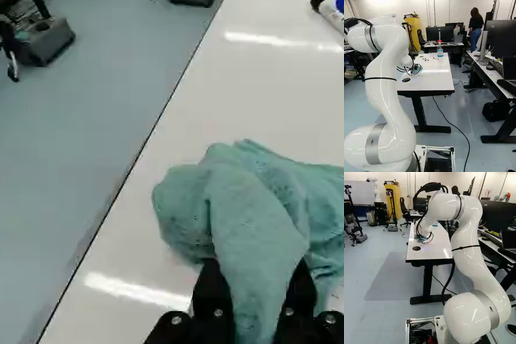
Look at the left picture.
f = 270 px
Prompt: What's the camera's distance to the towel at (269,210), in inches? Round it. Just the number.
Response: 5

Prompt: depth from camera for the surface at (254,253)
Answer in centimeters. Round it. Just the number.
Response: 12

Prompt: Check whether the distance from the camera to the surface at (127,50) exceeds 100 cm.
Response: yep

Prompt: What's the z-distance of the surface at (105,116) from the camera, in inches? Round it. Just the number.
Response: 65

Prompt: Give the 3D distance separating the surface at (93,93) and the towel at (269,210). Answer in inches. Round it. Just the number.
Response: 71

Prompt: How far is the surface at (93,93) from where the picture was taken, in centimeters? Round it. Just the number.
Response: 180

